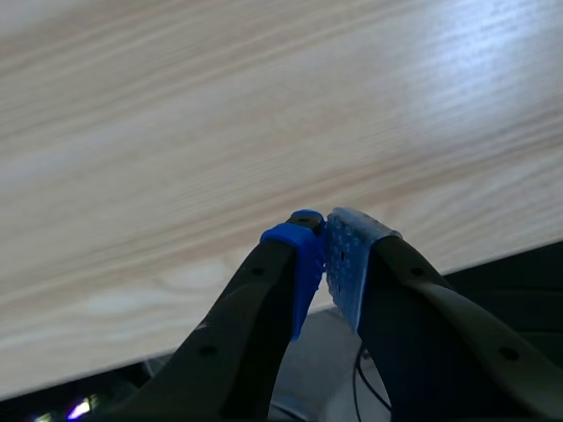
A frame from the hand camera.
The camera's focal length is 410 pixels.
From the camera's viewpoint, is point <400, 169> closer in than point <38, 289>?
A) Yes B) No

A

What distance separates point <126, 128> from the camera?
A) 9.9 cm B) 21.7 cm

B

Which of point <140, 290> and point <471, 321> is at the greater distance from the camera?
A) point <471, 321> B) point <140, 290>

B

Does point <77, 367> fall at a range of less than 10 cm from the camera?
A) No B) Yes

A

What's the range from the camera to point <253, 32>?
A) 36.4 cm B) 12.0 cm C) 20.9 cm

C

